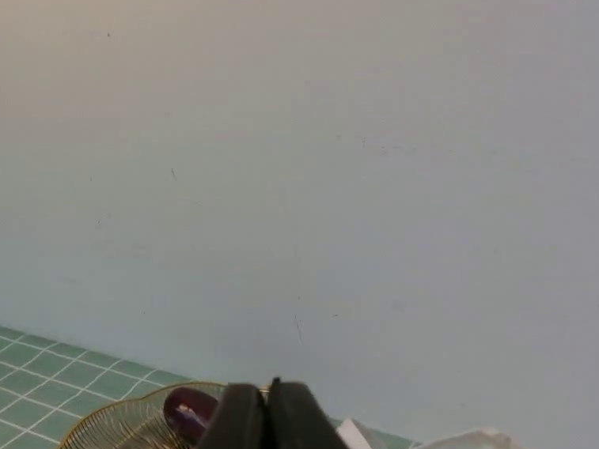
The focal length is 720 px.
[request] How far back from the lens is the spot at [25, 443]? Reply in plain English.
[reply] Around 59.6 cm.
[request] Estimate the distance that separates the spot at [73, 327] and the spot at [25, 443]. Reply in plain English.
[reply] Straight line: 20.3 cm.
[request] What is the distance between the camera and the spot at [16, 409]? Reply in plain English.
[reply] Close to 64.6 cm.
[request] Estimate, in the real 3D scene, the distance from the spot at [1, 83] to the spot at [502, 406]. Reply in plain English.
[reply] About 55.9 cm.
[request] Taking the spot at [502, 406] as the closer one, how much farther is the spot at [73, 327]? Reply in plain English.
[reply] The gap is 13.7 cm.
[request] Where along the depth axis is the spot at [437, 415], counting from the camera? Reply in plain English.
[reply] Its depth is about 67.3 cm.
